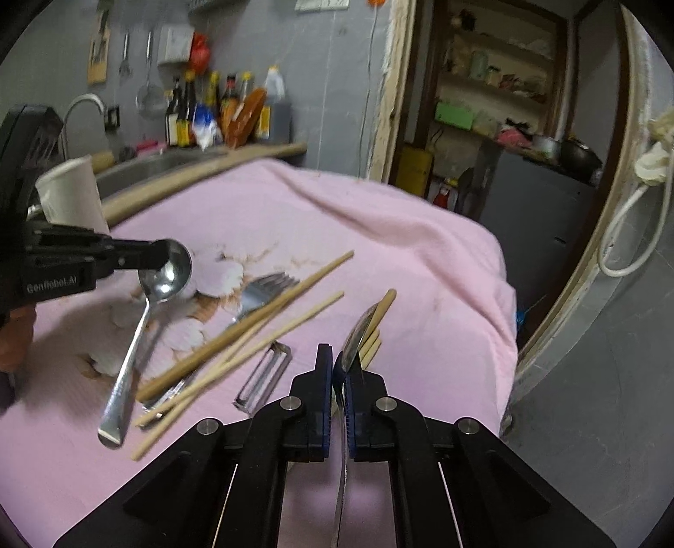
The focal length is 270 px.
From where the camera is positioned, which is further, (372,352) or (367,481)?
(372,352)

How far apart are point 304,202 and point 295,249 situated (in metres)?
0.11

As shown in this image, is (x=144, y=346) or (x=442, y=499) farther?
(x=144, y=346)

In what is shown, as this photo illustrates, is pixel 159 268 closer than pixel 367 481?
No

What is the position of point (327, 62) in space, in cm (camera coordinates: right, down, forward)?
(-2.4, -60.2, 58.1)

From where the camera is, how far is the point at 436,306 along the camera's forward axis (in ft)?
0.72

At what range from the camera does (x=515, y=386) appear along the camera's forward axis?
2.634 ft

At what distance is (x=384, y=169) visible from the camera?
2.355 feet

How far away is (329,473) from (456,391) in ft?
0.33

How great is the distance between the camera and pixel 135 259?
0.14m

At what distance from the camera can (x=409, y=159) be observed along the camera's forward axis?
1540mm

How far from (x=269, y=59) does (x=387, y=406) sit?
0.94m

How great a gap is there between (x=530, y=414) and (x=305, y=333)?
993 millimetres

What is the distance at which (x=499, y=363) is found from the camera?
185mm

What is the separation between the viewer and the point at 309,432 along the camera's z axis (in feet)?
0.22

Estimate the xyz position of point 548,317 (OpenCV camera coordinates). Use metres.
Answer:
(0.720, 0.140, 0.686)

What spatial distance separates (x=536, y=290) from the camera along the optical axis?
3.165 ft
